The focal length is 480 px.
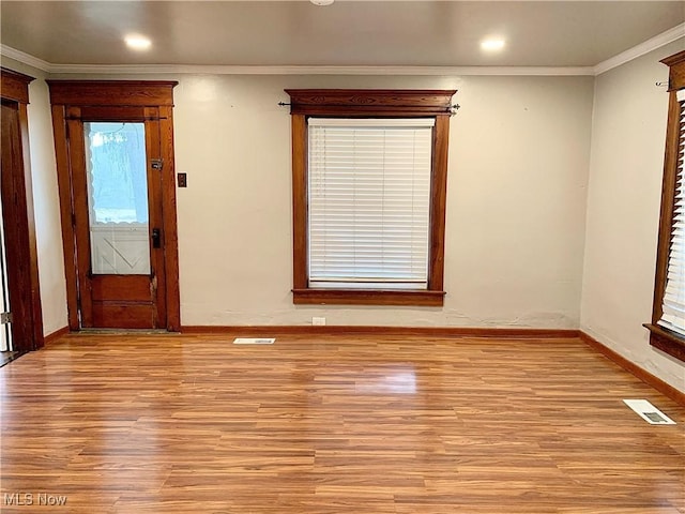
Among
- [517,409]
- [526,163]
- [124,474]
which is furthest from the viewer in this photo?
[526,163]

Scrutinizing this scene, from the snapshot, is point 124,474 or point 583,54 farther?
point 583,54

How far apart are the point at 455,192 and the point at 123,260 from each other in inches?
126

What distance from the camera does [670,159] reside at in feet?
10.8

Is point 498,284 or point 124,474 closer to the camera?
point 124,474

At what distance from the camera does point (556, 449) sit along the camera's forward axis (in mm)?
2574

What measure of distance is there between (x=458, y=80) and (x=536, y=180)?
1.15 metres

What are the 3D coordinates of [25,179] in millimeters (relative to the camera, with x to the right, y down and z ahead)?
(-2632, -644, 3971)

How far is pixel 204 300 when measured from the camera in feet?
15.2

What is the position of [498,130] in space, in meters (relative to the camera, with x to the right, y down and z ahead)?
(1.41, -1.15, 4.35)

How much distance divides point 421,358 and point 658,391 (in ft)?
5.52

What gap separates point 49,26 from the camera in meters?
3.16

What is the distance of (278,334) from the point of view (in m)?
4.61

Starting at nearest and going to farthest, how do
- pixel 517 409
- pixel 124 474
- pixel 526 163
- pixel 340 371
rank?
1. pixel 124 474
2. pixel 517 409
3. pixel 340 371
4. pixel 526 163

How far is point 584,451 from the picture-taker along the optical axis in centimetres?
255

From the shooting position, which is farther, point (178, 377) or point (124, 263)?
point (124, 263)

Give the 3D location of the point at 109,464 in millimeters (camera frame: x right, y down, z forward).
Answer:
(-1169, 1040, 2404)

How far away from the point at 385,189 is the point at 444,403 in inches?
82.4

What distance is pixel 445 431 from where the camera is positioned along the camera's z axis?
9.05 feet

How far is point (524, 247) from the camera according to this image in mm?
4480

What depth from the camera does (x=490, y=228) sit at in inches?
176

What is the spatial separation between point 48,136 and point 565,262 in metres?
4.88

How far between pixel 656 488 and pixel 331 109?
3561 mm
